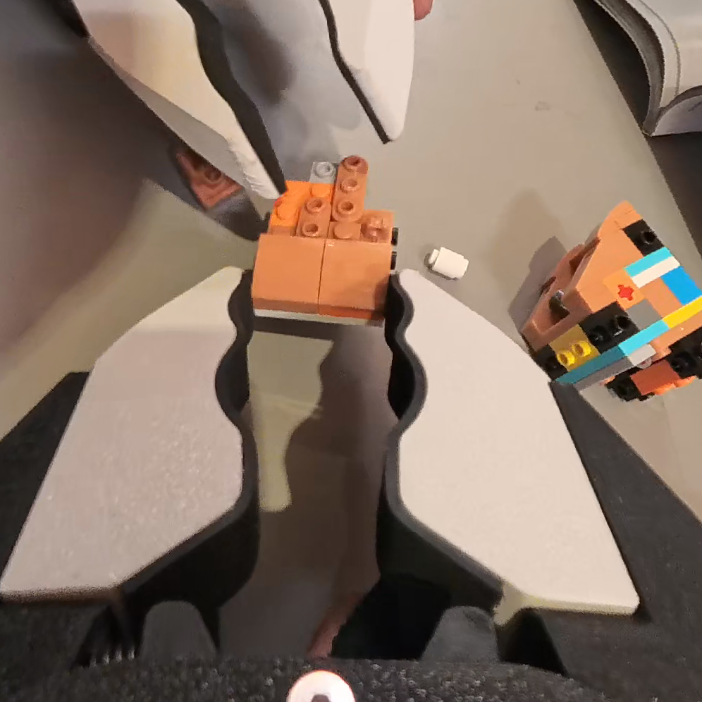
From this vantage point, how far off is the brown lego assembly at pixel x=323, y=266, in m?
0.134 m from the camera.
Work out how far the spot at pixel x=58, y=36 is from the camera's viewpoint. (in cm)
18.7 cm.
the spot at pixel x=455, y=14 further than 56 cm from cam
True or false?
False
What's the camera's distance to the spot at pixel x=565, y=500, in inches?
Its depth is about 3.0 in.
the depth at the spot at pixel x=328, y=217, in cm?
About 14.4 cm.
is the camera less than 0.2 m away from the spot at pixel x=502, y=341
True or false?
True
